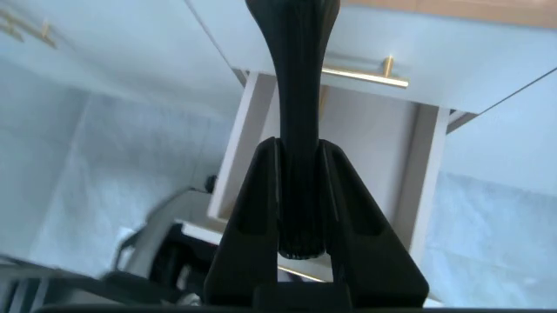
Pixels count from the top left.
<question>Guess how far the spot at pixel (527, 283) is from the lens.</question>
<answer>About 84 cm from the camera.</answer>
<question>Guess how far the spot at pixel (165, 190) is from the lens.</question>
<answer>About 106 cm from the camera.</answer>
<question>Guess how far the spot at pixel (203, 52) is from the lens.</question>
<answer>About 45 cm from the camera.</answer>
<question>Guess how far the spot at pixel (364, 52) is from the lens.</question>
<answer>About 33 cm from the camera.</answer>
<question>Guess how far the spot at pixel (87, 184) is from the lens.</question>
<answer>About 112 cm from the camera.</answer>
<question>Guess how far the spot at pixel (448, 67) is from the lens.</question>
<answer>About 32 cm from the camera.</answer>
